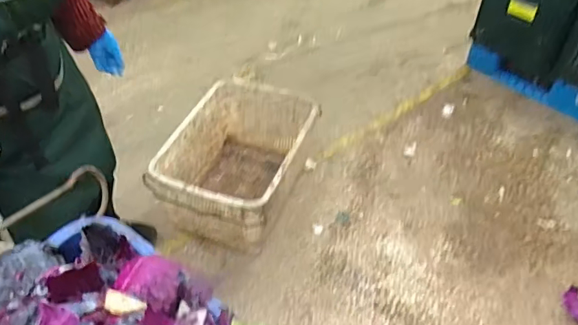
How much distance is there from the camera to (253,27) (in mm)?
2587

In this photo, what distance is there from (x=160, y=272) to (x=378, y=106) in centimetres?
174.1

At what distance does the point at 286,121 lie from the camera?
1.80 metres

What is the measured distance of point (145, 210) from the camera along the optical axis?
1669mm

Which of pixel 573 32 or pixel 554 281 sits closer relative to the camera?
pixel 554 281

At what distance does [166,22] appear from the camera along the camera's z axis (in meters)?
2.51

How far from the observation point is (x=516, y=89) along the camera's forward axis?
7.406ft

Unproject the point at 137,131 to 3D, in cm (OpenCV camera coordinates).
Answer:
(-63.9, -13.1, 202.4)

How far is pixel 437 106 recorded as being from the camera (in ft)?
7.00

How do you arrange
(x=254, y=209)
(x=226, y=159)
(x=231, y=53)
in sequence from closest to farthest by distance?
(x=254, y=209)
(x=226, y=159)
(x=231, y=53)

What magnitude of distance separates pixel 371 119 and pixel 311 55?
0.54 metres

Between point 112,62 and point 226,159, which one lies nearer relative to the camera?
point 112,62

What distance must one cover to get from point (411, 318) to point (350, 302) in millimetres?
173

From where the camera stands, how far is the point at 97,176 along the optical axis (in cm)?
68.8

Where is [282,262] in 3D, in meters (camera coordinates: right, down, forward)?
(-0.024, 0.310, 1.547)

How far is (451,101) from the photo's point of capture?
2.18 m

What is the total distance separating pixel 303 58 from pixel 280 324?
4.380 ft

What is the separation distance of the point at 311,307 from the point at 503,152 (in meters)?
1.00

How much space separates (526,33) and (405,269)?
1.17 m

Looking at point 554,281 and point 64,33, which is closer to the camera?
point 64,33

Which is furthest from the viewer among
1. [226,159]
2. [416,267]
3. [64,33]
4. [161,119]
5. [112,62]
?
[161,119]

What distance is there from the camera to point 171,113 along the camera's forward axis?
6.819 ft

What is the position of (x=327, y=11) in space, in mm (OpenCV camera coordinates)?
(205, -833, 2762)
